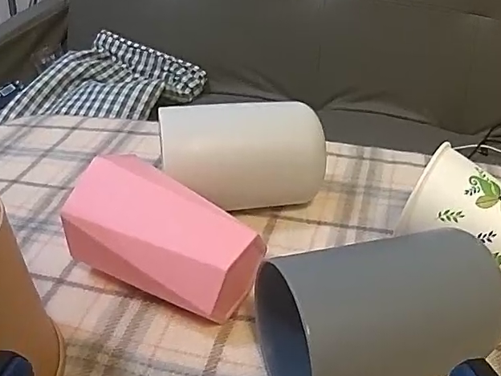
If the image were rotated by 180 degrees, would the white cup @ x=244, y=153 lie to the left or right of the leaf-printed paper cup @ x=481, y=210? right
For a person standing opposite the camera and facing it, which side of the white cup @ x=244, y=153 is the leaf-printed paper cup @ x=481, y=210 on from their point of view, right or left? left
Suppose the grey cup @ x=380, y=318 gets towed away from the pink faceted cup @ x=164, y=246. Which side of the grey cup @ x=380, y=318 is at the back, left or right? left
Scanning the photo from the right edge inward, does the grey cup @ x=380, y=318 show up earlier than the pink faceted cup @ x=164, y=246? yes
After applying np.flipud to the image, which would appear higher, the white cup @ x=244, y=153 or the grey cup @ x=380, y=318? the grey cup
